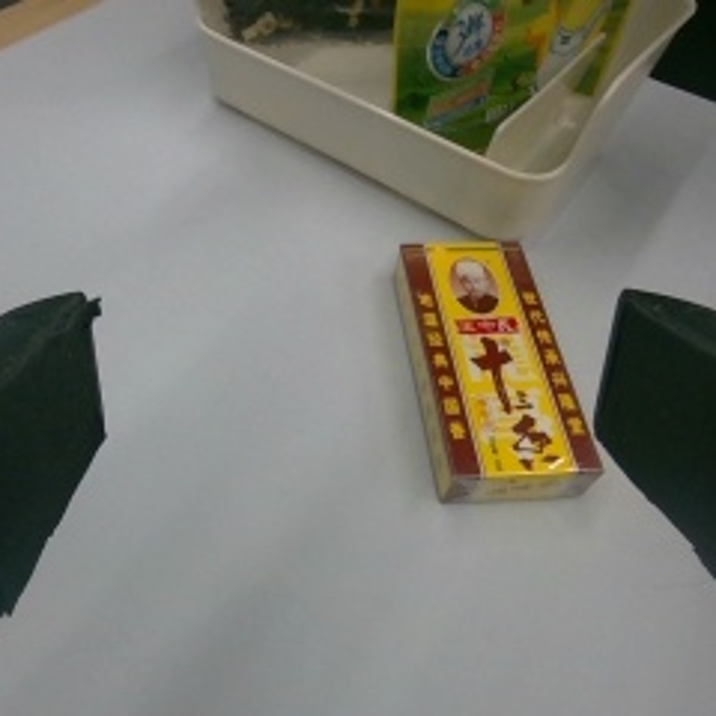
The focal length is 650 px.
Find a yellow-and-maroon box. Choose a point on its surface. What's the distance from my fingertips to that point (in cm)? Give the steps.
Where the fingertips would meet: pixel (335, 330), depth ≈ 10.8 cm
Yellow-and-maroon box: pixel (502, 413), depth ≈ 25.3 cm
Forward = object depth - fingertip depth = 25.3 - 10.8 = 14.5 cm
Right of the fingertips ≈ 7.2 cm
Down from the fingertips ≈ 2.6 cm
Distance = √(forward² + right² + down²) = √(14.5² + 7.2² + 2.6²) = 16.4 cm
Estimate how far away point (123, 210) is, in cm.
33.9
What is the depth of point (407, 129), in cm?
31.2
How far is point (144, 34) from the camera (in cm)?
44.1
